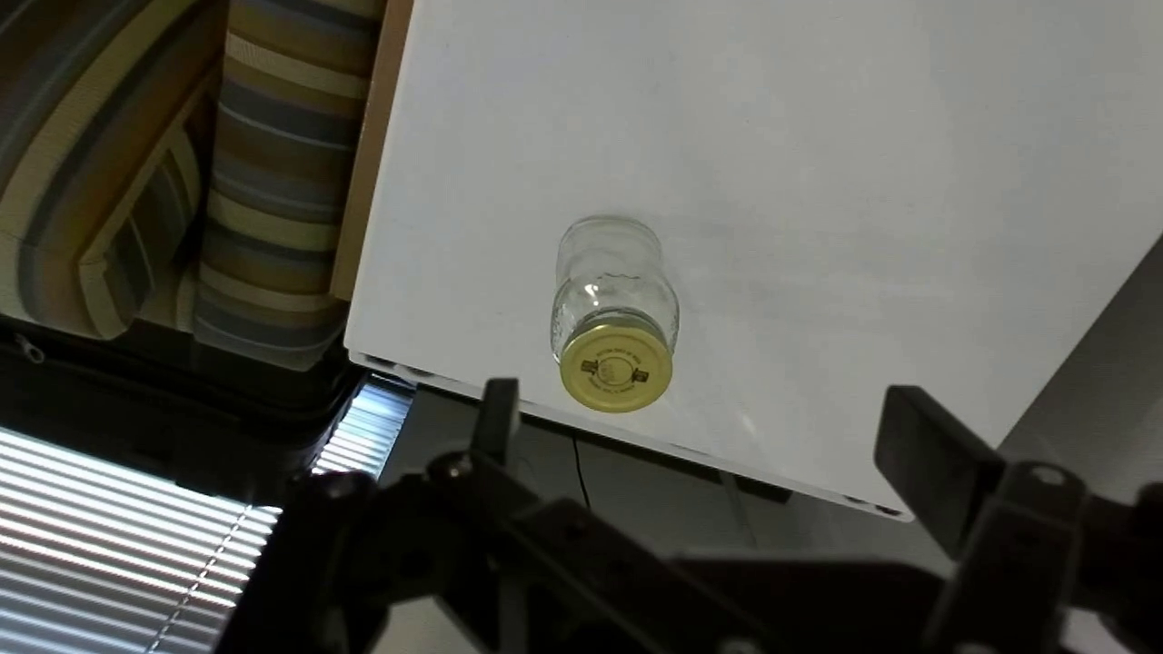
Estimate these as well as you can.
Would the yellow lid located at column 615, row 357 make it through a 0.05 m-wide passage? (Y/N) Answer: N
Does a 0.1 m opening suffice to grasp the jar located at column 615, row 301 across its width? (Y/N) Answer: Y
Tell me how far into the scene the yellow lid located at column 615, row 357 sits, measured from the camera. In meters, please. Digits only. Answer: 0.383
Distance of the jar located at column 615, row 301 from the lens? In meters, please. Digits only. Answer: 0.392
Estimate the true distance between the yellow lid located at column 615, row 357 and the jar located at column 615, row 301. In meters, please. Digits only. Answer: 0.034
